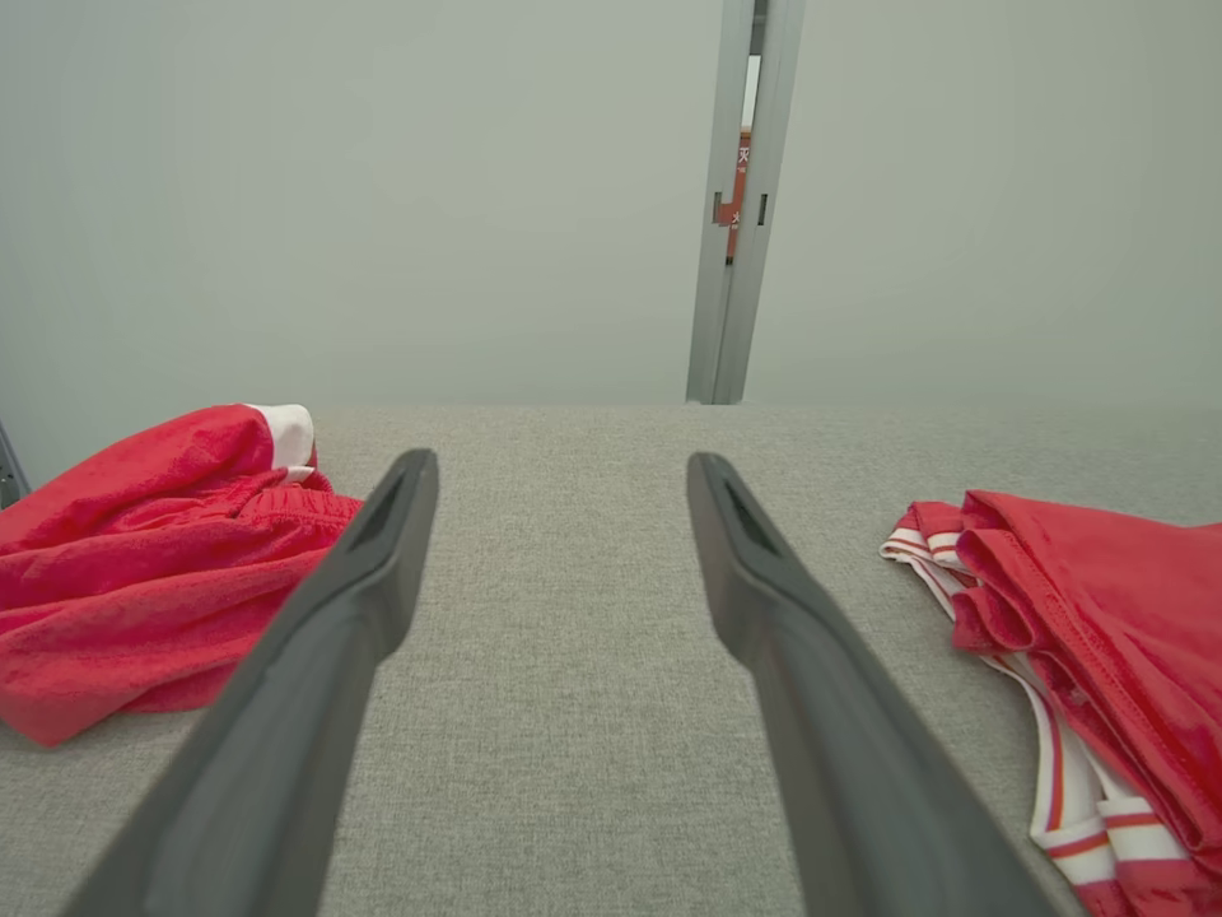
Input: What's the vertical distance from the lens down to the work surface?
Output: 22.0 cm
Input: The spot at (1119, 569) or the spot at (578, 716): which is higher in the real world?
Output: the spot at (1119, 569)
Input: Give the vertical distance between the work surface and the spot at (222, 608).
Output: 3.8 cm
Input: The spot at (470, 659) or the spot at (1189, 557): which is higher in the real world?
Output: the spot at (1189, 557)
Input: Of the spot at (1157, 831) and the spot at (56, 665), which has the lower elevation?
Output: the spot at (1157, 831)
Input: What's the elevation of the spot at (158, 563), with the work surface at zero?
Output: 5.8 cm
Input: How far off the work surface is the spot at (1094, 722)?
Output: 2.3 cm
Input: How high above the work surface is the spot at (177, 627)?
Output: 3.7 cm
